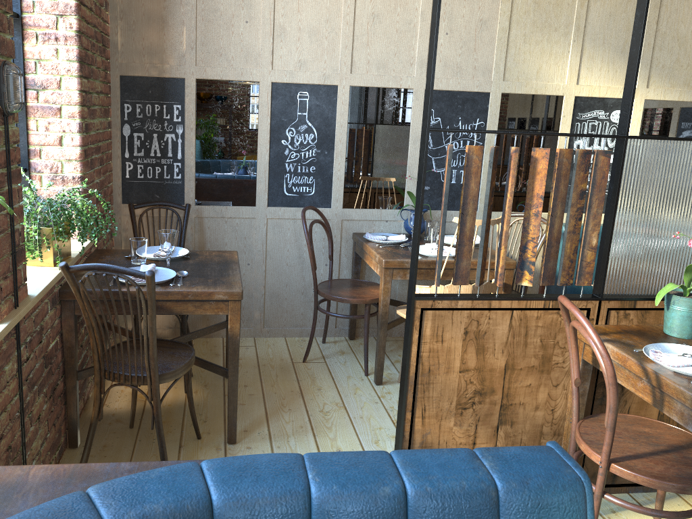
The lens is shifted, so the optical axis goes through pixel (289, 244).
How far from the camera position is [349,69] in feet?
12.0

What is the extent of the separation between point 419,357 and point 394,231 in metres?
1.81

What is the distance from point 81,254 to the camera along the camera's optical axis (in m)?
2.46

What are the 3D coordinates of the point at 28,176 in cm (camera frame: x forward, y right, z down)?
(256, -112, -29)

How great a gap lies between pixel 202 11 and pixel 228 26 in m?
0.17

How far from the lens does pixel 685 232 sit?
2.24m

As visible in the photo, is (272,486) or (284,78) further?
(284,78)

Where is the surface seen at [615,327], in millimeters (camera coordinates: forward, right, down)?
(2217, 1214, 310)

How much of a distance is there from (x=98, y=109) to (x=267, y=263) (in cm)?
141

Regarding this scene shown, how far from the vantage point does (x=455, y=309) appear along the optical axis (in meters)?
2.16

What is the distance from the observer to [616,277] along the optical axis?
224 centimetres

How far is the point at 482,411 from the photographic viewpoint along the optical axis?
2.27 metres

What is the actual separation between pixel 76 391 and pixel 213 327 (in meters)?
0.84

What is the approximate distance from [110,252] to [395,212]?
1.83 metres

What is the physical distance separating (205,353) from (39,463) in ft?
5.06

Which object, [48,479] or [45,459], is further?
[45,459]

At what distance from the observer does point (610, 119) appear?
155 inches

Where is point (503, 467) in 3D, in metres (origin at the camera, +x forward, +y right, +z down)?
(1.12, 0.40, 0.42)

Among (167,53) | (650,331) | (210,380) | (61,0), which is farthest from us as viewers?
(167,53)

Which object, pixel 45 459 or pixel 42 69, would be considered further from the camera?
pixel 42 69

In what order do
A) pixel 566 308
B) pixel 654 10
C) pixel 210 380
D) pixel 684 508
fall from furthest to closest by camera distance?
pixel 654 10 → pixel 210 380 → pixel 684 508 → pixel 566 308

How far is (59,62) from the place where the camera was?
2.72 metres

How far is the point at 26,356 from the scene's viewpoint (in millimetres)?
2012
